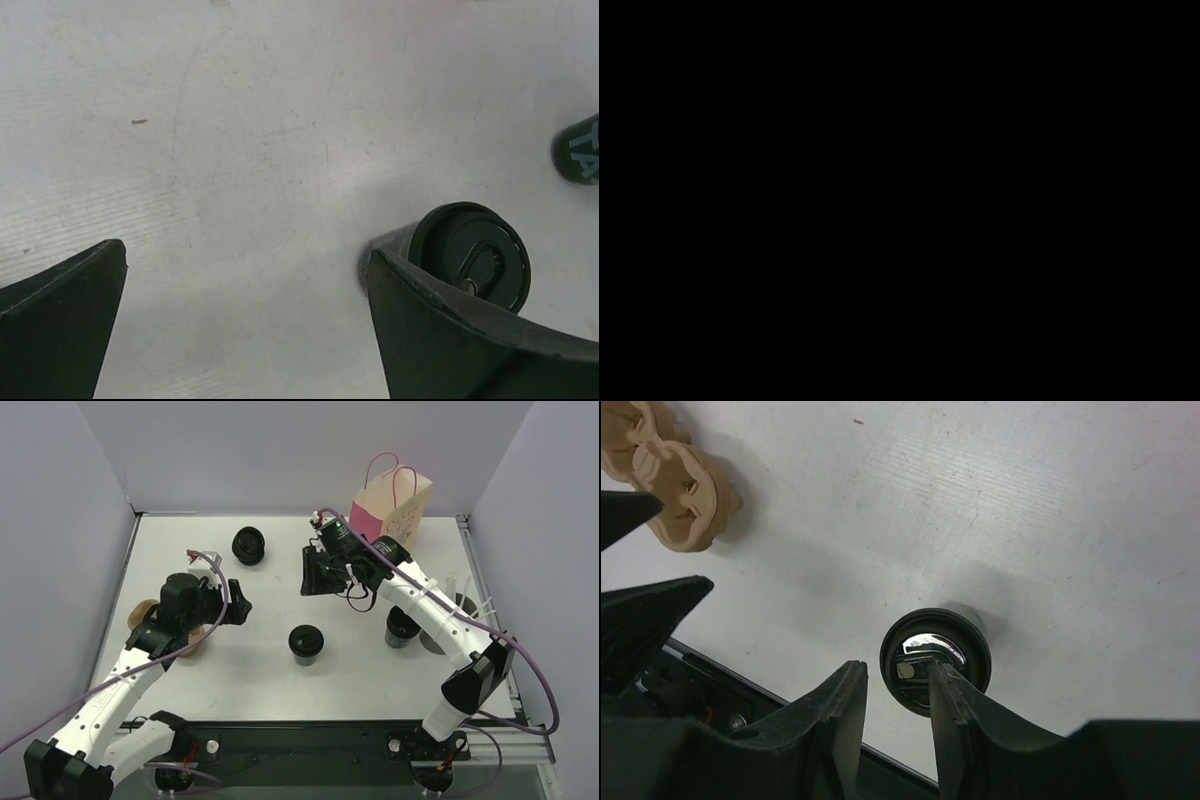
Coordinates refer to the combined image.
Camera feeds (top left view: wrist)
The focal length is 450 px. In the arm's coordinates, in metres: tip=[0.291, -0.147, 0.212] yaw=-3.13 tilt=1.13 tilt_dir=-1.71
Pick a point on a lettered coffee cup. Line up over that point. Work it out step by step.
Lettered coffee cup: at (594, 146)
Where the gripper would land: (177, 278)
Gap right in the picture ≈ 0.373 m
Gap up in the picture ≈ 0.129 m
Picture right, in the arm's axes = (cos(yaw), sin(yaw)) = (cos(-3.13), sin(-3.13)) = (-1.000, -0.012)
Picture up, in the arm's axes = (-sin(yaw), cos(yaw)) = (0.012, -1.000)
Move = gap right * picture right + gap up * picture up = 0.373 * (-1.000, -0.012) + 0.129 * (0.012, -1.000) = (-0.371, -0.133) m
New position = tip + move = (0.291, -0.147) + (-0.371, -0.133) = (-0.080, -0.280) m
Distance to move = sqrt((-0.371)^2 + (-0.133)^2) = 0.394 m
Lined up to begin with (within 0.02 m)? 0.394 >= 0.02, so no
